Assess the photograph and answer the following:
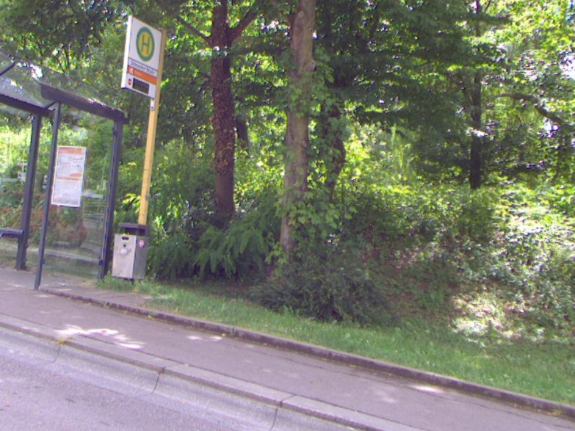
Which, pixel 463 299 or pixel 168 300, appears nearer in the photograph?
pixel 168 300

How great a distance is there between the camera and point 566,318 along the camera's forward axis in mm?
11214

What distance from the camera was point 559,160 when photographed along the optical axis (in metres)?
26.8

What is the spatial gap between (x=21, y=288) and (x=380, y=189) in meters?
9.19

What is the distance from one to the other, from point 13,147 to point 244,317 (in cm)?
1332

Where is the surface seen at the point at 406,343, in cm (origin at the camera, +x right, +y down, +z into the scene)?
(130, 139, 858)

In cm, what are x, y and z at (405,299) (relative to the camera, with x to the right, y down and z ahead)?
(178, 125, 1177)

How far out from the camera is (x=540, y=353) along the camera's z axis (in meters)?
9.78

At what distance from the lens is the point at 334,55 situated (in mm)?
12110

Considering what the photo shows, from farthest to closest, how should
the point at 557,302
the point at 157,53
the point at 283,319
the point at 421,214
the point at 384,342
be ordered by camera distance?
the point at 421,214 > the point at 557,302 > the point at 157,53 > the point at 283,319 > the point at 384,342

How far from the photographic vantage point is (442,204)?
14.7m

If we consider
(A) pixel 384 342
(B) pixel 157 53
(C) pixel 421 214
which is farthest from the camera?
(C) pixel 421 214

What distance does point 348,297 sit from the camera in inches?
405

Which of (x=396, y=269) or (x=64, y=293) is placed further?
(x=396, y=269)

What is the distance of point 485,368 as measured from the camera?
7.73 meters

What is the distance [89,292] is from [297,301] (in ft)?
8.81

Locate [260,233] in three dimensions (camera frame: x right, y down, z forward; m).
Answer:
(-0.46, 0.27, 11.70)

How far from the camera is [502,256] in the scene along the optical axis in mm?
13005

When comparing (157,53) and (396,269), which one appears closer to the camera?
(157,53)

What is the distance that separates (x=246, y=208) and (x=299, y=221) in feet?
16.9

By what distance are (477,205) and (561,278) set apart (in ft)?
6.85

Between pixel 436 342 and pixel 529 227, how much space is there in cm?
432

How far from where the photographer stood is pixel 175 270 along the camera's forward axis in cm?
1215
